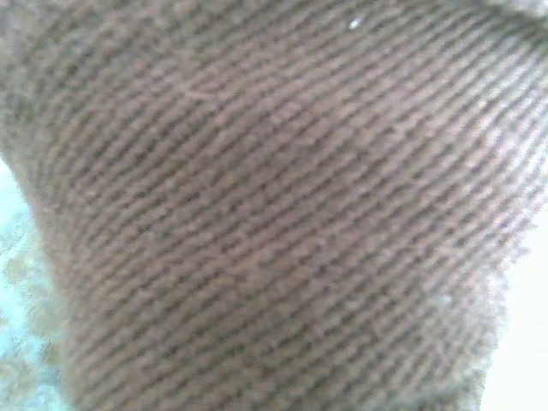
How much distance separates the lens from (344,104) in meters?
0.053

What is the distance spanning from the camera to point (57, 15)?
53 mm

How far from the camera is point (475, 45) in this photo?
0.058 meters

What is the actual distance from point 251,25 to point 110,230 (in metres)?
0.042

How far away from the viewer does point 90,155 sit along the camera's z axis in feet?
0.184

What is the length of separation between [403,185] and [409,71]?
0.019 m

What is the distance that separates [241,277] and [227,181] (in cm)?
1.5

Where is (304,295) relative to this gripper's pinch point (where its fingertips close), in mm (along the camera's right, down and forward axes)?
(3, -19, -43)

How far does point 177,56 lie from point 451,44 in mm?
46

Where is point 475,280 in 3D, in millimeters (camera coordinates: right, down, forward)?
(36, 13, 59)

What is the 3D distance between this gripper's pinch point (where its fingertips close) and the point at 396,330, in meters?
0.047

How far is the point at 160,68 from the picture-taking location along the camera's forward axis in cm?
5.4

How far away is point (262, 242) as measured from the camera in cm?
5.3

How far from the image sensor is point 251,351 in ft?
0.171

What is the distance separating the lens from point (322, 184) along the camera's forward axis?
5.3 cm

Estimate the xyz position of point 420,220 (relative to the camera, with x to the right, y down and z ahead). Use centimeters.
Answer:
(2.4, 0.2, 5.5)

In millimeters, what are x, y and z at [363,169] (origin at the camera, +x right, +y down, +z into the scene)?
(14, -6, 54)

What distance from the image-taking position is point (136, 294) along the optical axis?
0.054 m

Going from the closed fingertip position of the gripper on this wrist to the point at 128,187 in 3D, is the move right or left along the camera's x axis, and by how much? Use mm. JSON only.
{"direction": "left", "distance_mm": 25}

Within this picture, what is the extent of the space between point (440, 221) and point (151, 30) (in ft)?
0.185
